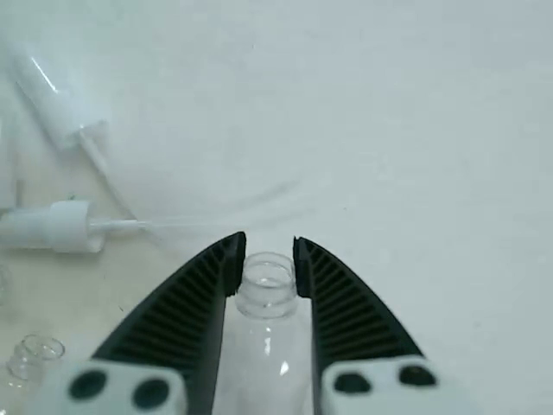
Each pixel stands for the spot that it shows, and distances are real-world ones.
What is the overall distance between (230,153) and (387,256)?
9.5cm

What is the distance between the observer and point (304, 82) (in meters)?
0.186

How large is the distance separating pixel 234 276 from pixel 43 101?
0.115m

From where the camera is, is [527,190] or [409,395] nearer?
[409,395]

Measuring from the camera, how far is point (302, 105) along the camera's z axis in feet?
0.614

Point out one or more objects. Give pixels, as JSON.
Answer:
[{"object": "clear bottle", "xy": [263, 332]}]

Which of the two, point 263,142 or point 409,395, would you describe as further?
point 263,142

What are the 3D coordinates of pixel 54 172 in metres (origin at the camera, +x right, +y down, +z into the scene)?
(-0.099, -0.015, 0.169)

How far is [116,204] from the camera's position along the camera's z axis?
176 millimetres

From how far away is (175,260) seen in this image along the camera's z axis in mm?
184

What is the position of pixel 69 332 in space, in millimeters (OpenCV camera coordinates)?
(-98, 57, 179)

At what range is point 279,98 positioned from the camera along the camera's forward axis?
0.607 feet

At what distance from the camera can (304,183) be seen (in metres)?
0.190

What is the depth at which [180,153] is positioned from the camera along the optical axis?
18.0 cm

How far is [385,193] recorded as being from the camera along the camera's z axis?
0.649 ft

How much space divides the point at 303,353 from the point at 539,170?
158mm

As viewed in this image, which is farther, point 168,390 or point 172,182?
point 172,182

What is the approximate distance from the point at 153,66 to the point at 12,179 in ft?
0.251
